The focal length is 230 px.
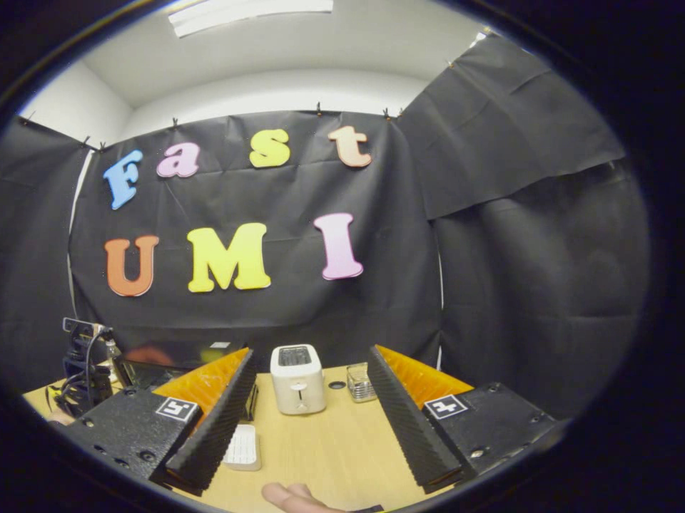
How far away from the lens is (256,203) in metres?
0.894

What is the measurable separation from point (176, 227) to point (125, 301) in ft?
1.467

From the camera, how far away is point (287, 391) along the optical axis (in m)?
0.465

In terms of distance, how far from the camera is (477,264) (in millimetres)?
812

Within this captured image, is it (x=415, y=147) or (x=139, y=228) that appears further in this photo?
(x=415, y=147)

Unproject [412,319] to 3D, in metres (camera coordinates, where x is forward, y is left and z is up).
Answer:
(0.994, -0.335, -0.324)

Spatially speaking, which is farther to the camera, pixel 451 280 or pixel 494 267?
pixel 451 280

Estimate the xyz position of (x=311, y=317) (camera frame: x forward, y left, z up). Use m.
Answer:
(0.887, 0.119, -0.279)

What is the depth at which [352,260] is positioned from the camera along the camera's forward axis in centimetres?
95.5

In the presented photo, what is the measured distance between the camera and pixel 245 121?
35.21 inches

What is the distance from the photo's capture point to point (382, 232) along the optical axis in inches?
39.88

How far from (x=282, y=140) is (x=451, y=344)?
135.3cm

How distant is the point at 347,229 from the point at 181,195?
2.505ft

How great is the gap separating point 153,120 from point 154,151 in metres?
0.357

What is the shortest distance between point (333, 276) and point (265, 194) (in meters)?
0.488

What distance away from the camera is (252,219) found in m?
0.885

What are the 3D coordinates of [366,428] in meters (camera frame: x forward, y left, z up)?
(0.404, -0.085, -0.467)

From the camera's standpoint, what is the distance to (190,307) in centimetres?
76.3

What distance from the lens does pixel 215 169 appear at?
84.9 centimetres

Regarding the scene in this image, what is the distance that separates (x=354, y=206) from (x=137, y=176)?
1.086m

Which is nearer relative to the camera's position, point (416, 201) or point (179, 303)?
point (179, 303)
